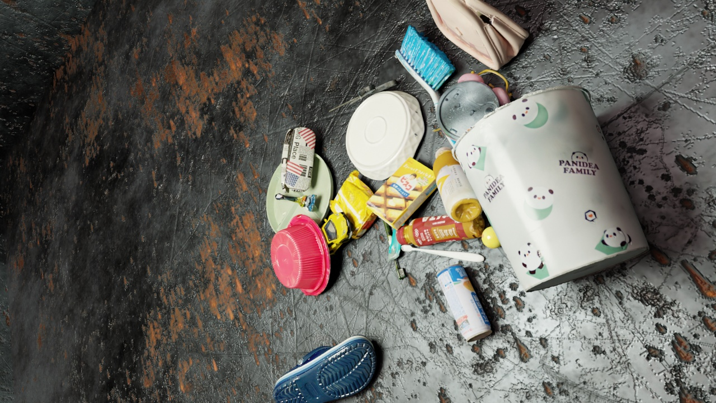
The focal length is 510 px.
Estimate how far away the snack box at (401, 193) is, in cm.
105.2
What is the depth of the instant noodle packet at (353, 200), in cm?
115.0
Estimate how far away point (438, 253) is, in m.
1.000
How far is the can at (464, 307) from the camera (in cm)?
93.6
